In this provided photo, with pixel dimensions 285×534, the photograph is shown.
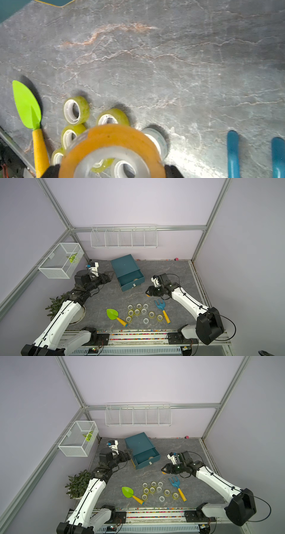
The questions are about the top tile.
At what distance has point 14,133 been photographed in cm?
38.5

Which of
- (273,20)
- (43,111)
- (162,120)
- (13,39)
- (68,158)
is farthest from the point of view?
(13,39)

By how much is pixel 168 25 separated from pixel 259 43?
86mm

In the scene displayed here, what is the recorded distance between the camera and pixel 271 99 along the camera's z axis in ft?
0.61

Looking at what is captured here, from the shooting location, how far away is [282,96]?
18.5 centimetres

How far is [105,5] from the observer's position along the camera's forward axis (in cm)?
24.9

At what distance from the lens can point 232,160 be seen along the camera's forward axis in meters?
0.19

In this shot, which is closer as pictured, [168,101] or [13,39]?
[168,101]

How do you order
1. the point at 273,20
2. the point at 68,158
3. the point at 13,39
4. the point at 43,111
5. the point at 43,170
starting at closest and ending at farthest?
the point at 68,158, the point at 273,20, the point at 43,170, the point at 43,111, the point at 13,39

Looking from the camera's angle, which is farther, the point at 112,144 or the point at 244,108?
the point at 244,108

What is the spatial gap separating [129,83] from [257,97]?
0.13 metres

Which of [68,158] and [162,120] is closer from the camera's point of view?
[68,158]

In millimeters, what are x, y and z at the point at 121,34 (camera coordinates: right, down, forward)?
(-29, -69, 242)

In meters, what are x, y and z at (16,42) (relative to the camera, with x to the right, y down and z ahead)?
(-0.275, -0.094, 0.354)

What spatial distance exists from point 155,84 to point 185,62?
43mm

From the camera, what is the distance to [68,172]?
83 mm

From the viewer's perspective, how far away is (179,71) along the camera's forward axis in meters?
0.22

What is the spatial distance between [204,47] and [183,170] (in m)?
0.13

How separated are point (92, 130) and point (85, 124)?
0.703 ft

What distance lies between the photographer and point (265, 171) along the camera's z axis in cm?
19.6

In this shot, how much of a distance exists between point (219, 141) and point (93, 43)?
0.19 m

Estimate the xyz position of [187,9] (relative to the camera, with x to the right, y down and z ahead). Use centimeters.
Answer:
(4.7, -8.1, 20.7)

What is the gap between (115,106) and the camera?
0.26 m
